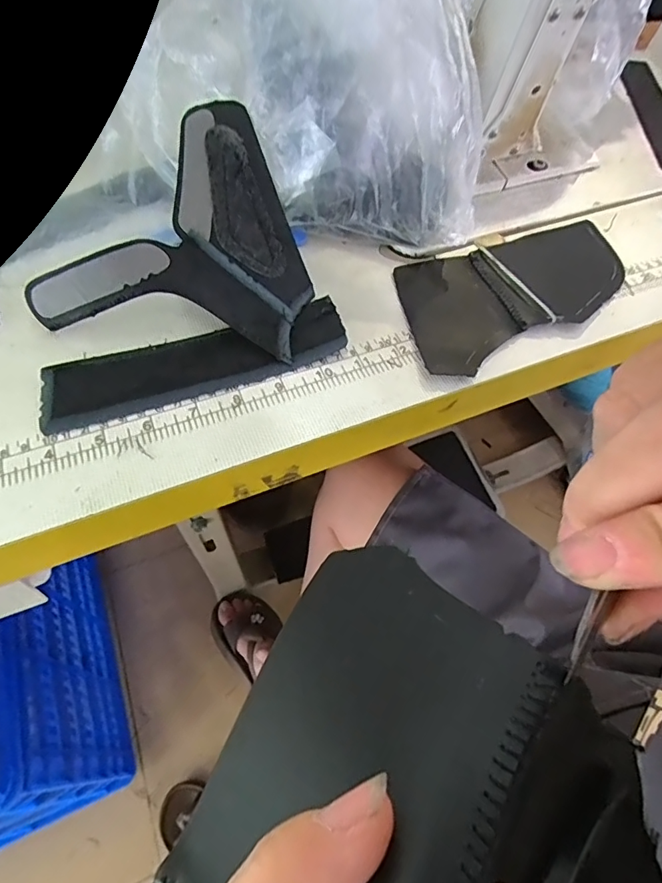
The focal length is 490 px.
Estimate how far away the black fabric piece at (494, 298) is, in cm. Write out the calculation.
Endpoints: (408, 328), (624, 274)
Physical size ≈ 15.1 cm
Apparent size = √((624 − 408)² + (328 − 274)²) = 223 px
Distance from the camera = focal length × physical size / apparent size = 490 × 15.1 / 223 = 33.2 cm
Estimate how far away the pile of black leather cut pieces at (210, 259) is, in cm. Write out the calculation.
Endpoints: (39, 424), (344, 328)
Physical size ≈ 19.3 cm
Apparent size = √((344 − 39)² + (424 − 328)²) = 320 px
Distance from the camera = focal length × physical size / apparent size = 490 × 19.3 / 320 = 29.6 cm
